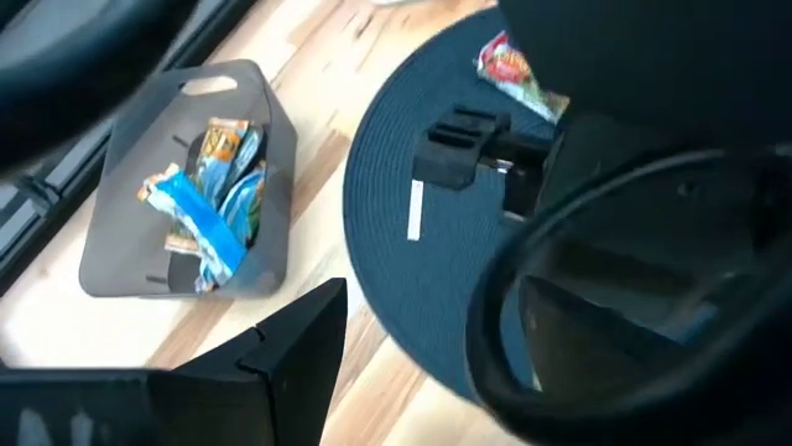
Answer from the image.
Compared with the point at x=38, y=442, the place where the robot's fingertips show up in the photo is higher.
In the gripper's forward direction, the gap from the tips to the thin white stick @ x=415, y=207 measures 0.237 metres.
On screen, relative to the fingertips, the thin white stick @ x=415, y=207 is higher.
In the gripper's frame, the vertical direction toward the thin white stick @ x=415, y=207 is down.
